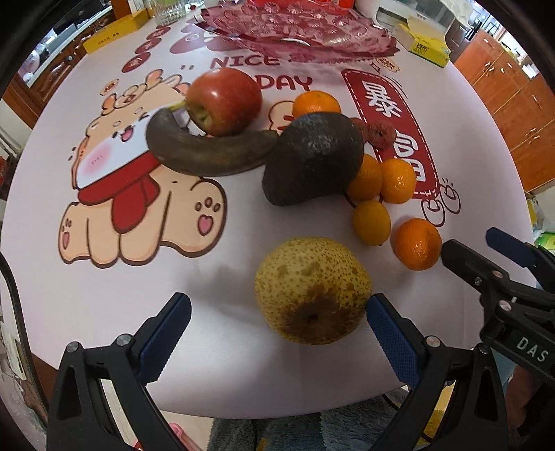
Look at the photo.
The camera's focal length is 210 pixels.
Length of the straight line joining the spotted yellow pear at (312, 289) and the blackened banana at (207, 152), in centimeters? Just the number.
12

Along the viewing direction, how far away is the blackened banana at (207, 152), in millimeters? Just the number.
148

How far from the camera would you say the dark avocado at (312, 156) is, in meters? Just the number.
0.12

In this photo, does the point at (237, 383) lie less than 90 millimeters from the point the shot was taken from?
Nope

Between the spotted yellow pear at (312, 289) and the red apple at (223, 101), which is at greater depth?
red apple

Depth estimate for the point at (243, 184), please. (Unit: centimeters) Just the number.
17

